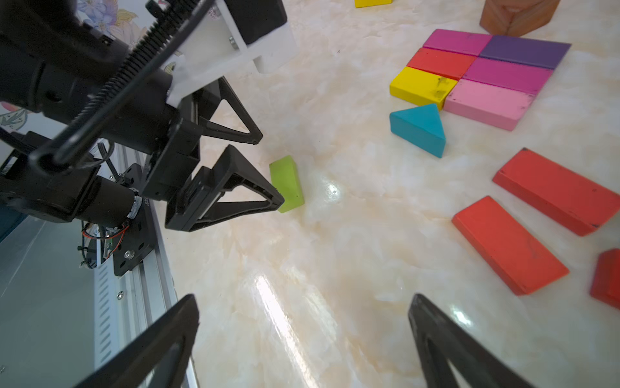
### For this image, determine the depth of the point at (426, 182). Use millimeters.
206 mm, roughly.

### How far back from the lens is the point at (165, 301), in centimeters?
Depth: 26.2 cm.

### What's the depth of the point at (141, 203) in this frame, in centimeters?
It's 34.6 cm away.

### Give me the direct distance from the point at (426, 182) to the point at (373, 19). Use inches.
About 10.8 in apart.

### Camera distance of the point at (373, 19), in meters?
0.338 m from the camera.

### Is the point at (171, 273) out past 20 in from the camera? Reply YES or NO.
NO

